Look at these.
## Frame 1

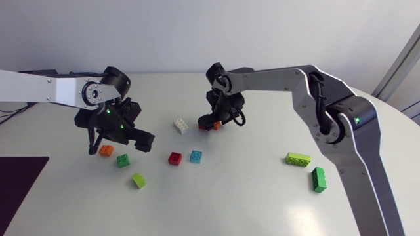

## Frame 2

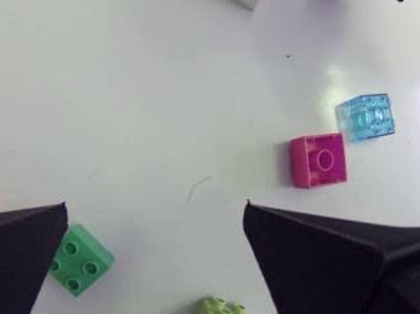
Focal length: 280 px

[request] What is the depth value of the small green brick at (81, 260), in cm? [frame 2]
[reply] approx. 13.9 cm
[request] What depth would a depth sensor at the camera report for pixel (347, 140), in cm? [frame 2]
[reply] approx. 19.5 cm
